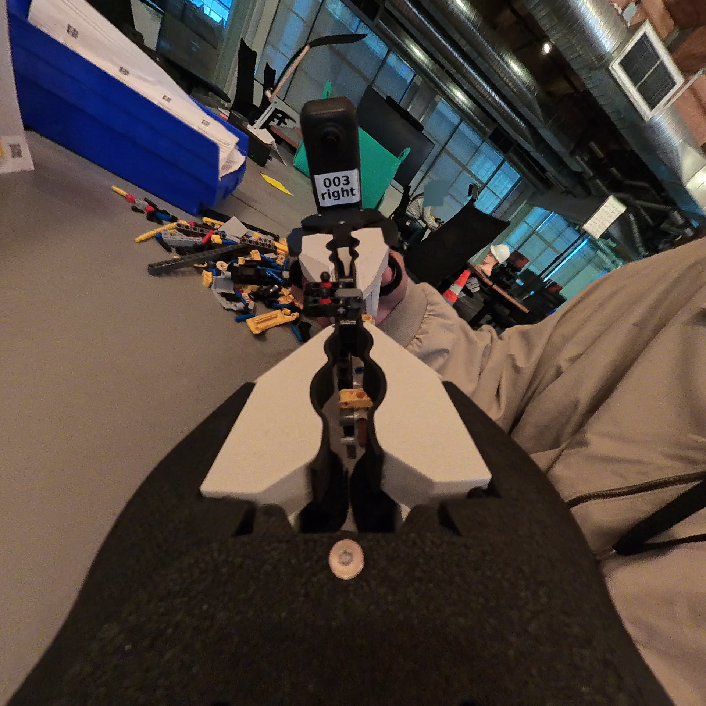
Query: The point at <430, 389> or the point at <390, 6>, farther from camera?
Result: The point at <390, 6>.
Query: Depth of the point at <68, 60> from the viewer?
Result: Roughly 305 millimeters.
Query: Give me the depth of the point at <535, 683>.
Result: Roughly 38 millimeters.
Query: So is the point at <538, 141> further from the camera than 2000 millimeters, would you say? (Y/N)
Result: Y.
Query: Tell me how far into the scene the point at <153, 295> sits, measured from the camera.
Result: Roughly 264 millimeters.
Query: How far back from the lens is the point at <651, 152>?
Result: Roughly 3199 millimeters.
